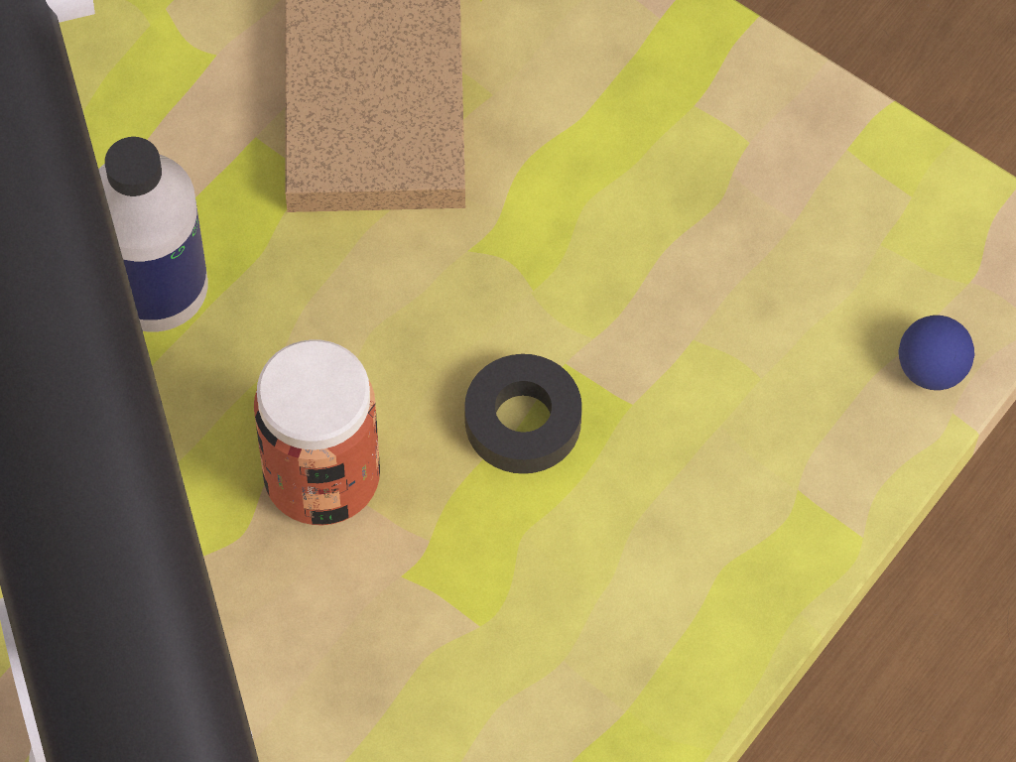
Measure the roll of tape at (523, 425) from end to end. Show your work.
Actual size ≈ 6.9 cm
Edges: (523, 354), (523, 473)
Size in the image = 473 − 354 = 119 px
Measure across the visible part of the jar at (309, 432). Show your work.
Actual size ≈ 6.4 cm
Edges: (258, 439), (376, 425)
Size in the image = √((376 − 258)² + (439 − 425)²) = 119 px
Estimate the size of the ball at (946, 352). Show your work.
Actual size ≈ 4.2 cm
Edges: (899, 352), (973, 352)
Size in the image = 973 − 899 = 74 px
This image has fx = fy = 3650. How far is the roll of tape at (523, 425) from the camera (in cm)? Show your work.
Distance from the camera = focal length × actual size ÷ size in the image = 3650 × 6.9 ÷ 119 = 211.6 cm
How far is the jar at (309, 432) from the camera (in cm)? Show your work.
Distance from the camera = focal length × actual size ÷ size in the image = 3650 × 6.4 ÷ 119 = 196.3 cm
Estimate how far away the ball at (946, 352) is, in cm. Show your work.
Distance from the camera = focal length × actual size ÷ size in the image = 3650 × 4.2 ÷ 74 = 207.2 cm
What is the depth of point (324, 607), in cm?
202.4
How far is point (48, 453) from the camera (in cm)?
125.7
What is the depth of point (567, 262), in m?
2.119
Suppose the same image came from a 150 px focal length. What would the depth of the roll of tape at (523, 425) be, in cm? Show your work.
Distance from the camera = focal length × actual size ÷ size in the image = 150 × 6.9 ÷ 119 = 8.7 cm
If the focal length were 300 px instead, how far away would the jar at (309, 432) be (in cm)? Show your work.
Distance from the camera = focal length × actual size ÷ size in the image = 300 × 6.4 ÷ 119 = 16.1 cm
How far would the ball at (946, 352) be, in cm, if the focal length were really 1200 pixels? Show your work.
Distance from the camera = focal length × actual size ÷ size in the image = 1200 × 4.2 ÷ 74 = 68.1 cm
